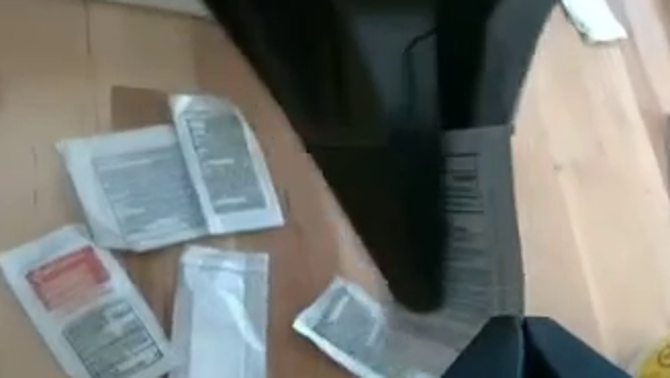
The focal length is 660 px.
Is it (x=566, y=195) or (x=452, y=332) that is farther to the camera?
(x=566, y=195)

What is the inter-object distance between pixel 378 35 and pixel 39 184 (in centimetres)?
18.8

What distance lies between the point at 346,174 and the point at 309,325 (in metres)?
0.155

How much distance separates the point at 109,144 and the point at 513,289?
198 mm

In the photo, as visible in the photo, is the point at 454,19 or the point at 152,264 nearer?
the point at 454,19

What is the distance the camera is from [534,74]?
15.18 inches

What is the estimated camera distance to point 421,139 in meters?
0.113

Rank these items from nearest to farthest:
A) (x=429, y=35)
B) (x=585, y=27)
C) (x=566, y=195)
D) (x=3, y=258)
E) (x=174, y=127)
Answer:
(x=429, y=35) < (x=3, y=258) < (x=174, y=127) < (x=566, y=195) < (x=585, y=27)

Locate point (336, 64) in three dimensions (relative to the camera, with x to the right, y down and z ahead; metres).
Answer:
(0.001, -0.020, 0.112)

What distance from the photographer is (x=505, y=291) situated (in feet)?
0.382

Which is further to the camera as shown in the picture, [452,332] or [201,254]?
[201,254]

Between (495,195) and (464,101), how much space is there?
18 millimetres

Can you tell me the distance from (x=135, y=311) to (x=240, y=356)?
3.9 centimetres

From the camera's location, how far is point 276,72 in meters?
0.125

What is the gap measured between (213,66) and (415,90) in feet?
0.685

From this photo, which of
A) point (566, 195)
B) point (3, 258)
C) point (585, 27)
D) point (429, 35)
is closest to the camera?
point (429, 35)

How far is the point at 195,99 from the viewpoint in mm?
293

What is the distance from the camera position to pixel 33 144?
263 mm

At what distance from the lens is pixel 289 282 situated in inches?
10.71

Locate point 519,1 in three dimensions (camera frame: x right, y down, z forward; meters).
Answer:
(0.032, -0.033, 0.114)

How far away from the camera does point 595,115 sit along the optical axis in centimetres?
39.1

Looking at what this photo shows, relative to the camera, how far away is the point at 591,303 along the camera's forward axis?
32.4 cm

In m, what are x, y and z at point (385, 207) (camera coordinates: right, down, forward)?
(0.009, 0.003, 0.117)
